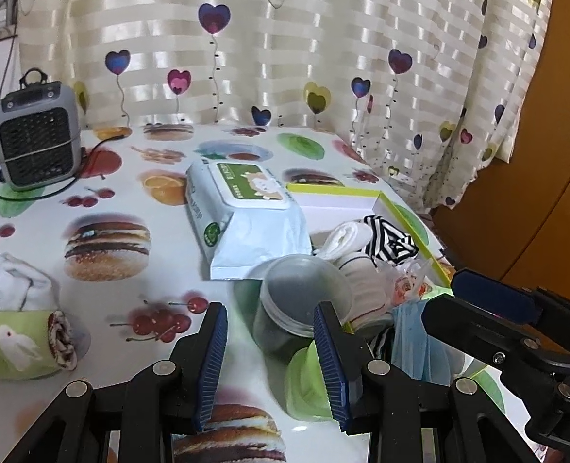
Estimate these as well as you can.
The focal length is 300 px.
Which object, the surface at (181, 52) or the surface at (270, 334), has more distance to the camera? the surface at (181, 52)
Which is the more distant of the surface at (128, 41) and the surface at (363, 67)? the surface at (363, 67)
Which is closer to where the photo was taken from, the surface at (92, 160) or the surface at (107, 116)? the surface at (92, 160)
Based on this photo, what's the distance between the surface at (270, 334) and the surface at (92, 160)? Measure in cm. roughly 36.4 cm
Depth of the surface at (414, 55) from the viewer? Measure in cm. roughly 60.8 cm
Based on this photo, what's the distance between the surface at (181, 52) and the surface at (128, 41)? Measure in cm. roughly 10.4 cm
